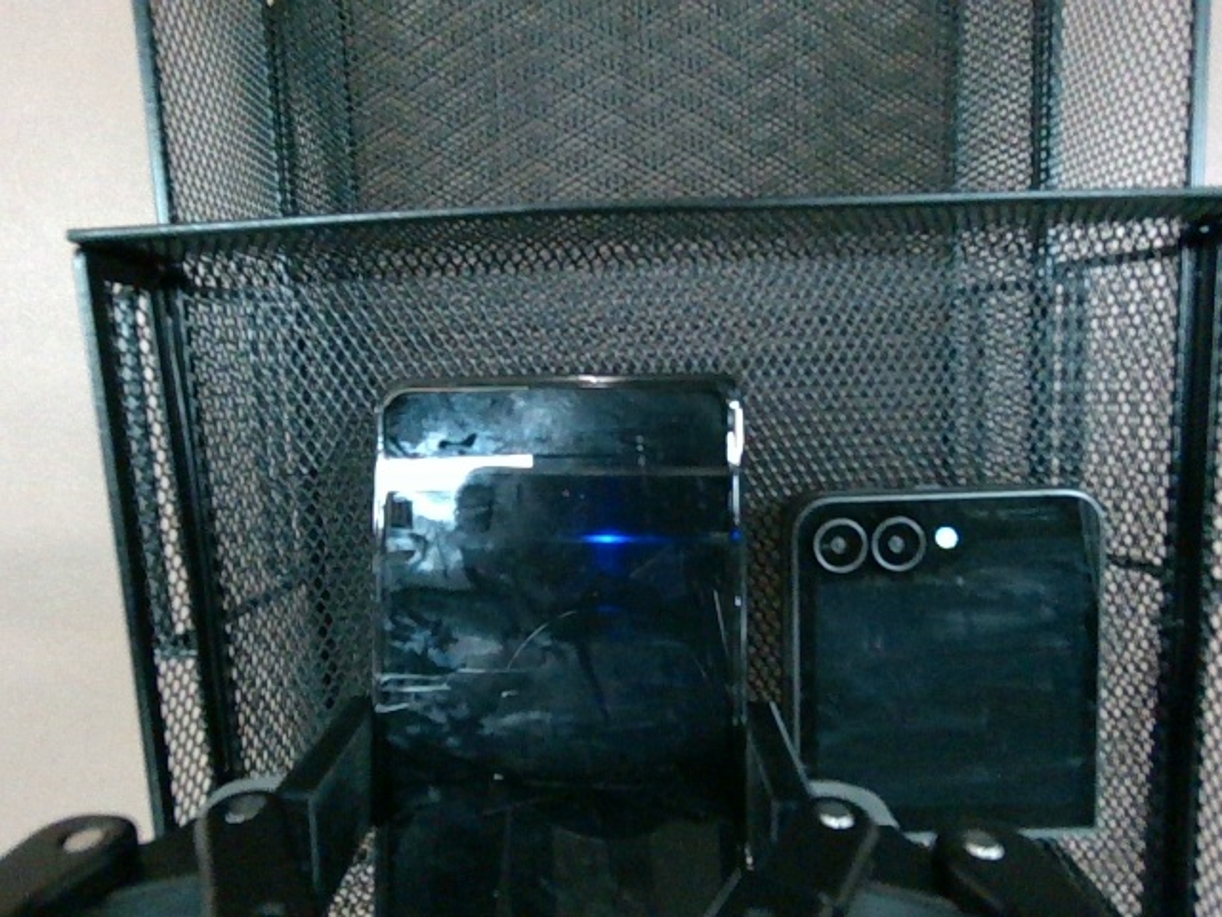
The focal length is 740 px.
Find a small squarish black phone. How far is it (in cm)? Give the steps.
Position in the image: (948, 660)
Edges: (796, 663), (1097, 659)
Span in the image = √((1097 - 796)² + (663 - 659)²) = 301 px
Physical span ≈ 6.9 cm
Depth = focal length × physical span / span in the image = 740 × 6.9 / 301 = 17.0 cm
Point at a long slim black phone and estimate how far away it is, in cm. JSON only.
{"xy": [560, 612], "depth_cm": 14.8}
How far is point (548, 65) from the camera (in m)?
0.284
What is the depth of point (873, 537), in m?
0.166
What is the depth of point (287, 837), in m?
0.110
